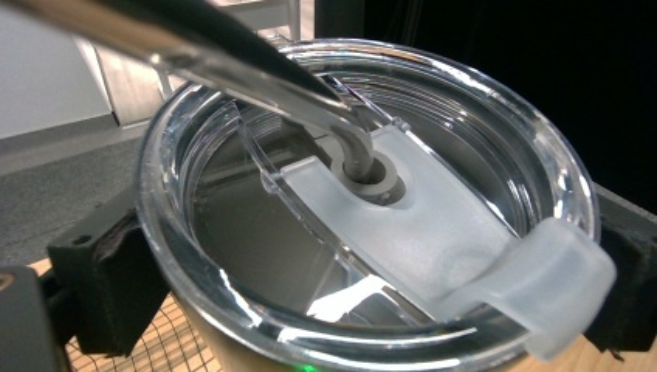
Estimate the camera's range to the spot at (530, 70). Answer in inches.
43.0in
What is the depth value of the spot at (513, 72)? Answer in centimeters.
115.4cm
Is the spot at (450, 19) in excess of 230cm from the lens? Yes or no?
no
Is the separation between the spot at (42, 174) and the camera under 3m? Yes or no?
yes
